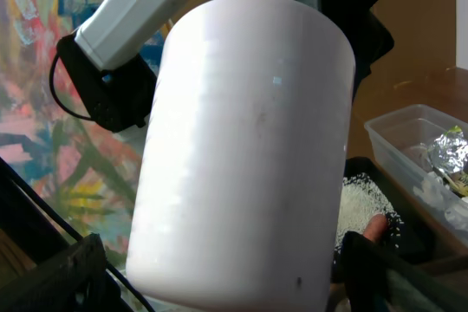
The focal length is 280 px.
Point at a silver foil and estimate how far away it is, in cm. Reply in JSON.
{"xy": [449, 151], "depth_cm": 51.3}
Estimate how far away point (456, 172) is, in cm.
50.1
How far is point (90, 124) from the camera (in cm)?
105.9
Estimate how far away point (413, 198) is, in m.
0.53
